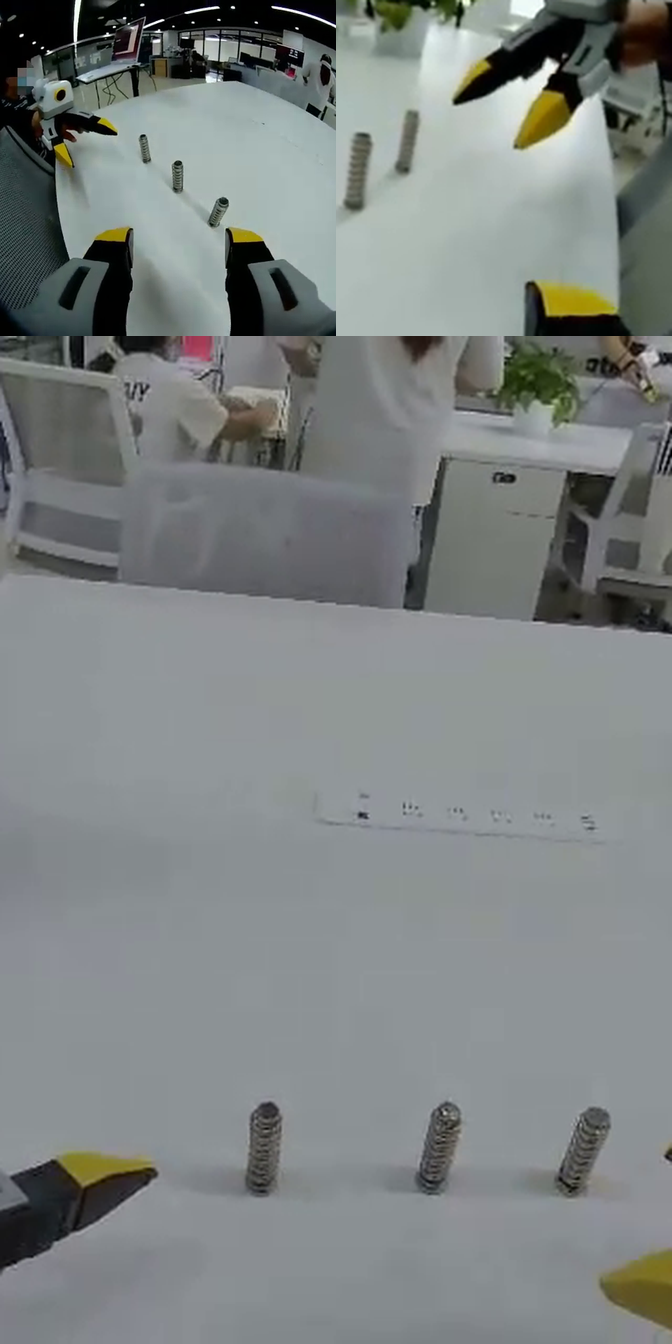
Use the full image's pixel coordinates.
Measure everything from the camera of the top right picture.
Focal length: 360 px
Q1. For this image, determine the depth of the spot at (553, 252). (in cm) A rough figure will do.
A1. From the viewpoint of this photo, the spot at (553, 252) is 27 cm away.

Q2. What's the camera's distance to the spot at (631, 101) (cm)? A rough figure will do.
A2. Measured from the camera, the spot at (631, 101) is 306 cm away.

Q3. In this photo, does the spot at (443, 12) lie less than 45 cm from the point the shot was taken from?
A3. no

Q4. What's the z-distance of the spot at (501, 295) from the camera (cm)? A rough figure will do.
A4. The z-distance from the camera to the spot at (501, 295) is 22 cm.

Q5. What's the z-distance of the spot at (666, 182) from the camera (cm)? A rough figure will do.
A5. In camera coordinates, the spot at (666, 182) has a depth of 36 cm.

